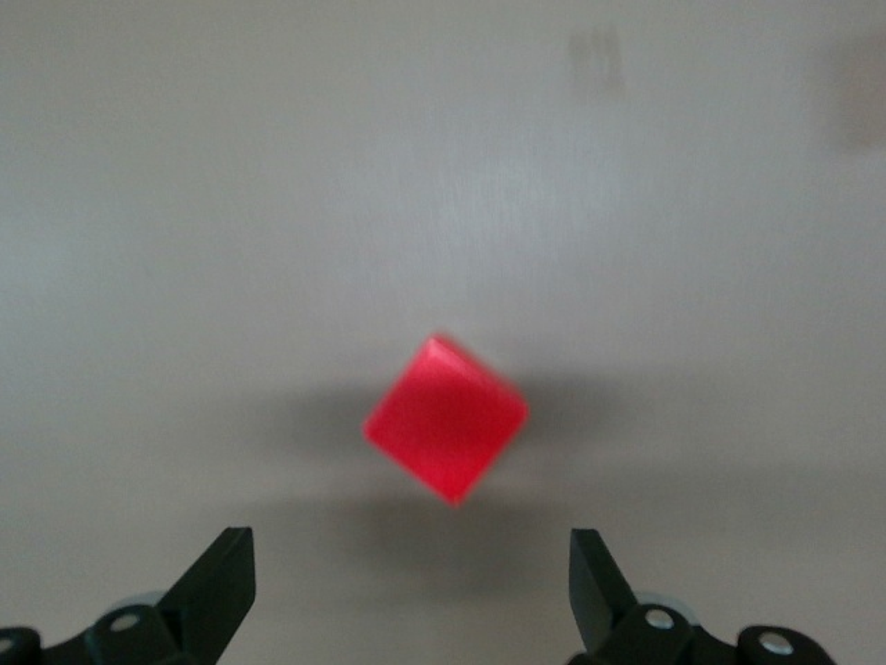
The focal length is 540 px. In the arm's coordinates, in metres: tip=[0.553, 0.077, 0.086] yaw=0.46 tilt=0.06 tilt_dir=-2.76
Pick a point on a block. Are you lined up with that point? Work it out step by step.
Block: pixel (446, 419)
Spot straight below the gripper: (429, 486)
Offset right in the picture ≈ 0.007 m
Offset up in the picture ≈ 0.028 m
Picture right, in the arm's axes = (cos(yaw), sin(yaw)) = (cos(0.46), sin(0.46)) = (0.896, 0.444)
Picture up, in the arm's axes = (-sin(yaw), cos(yaw)) = (-0.444, 0.896)
Move = offset right · picture right + offset up · picture up = 0.007 · (0.896, 0.444) + 0.028 · (-0.444, 0.896) = (-0.006, 0.028) m
Target = tip + move = (0.553, 0.077) + (-0.006, 0.028) = (0.547, 0.105) m
Length of the move = √((-0.006)² + 0.028²) = 0.029 m
Lined up (within 0.02 m)? 0.029 ≥ 0.02, so no
